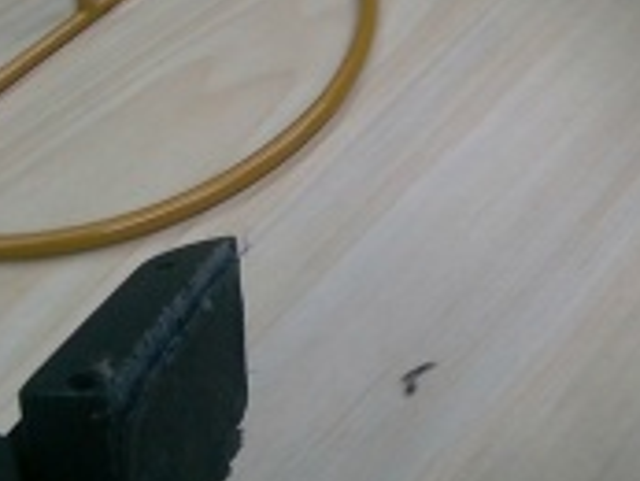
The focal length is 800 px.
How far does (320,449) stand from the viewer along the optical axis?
0.151 meters

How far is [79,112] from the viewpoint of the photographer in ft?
0.685

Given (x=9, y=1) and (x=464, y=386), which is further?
(x=9, y=1)

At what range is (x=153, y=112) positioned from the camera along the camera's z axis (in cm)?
20.6

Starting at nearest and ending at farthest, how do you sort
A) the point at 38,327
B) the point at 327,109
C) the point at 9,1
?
the point at 38,327 < the point at 327,109 < the point at 9,1

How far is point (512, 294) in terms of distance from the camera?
0.537ft

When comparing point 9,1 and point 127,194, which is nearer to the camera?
point 127,194

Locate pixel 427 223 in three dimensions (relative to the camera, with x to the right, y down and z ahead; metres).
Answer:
(0.024, -0.004, 0.177)

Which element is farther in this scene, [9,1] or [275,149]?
[9,1]

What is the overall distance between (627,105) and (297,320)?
9.7 cm

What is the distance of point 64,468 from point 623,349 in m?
0.116

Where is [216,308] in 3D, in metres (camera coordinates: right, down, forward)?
(-0.011, 0.008, 0.091)

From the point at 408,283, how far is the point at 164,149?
0.070m

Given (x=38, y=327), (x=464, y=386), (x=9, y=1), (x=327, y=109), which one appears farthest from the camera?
(x=9, y=1)

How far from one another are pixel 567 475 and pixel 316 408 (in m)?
0.049

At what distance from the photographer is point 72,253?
7.23 inches

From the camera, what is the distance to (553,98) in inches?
7.64

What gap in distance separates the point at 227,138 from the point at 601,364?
102 mm

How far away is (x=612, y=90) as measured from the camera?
0.634ft

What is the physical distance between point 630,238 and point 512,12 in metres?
0.078

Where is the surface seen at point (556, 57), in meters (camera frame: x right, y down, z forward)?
(0.062, -0.048, 0.202)

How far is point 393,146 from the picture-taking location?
19.1 centimetres

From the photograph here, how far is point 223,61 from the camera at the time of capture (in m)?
0.215
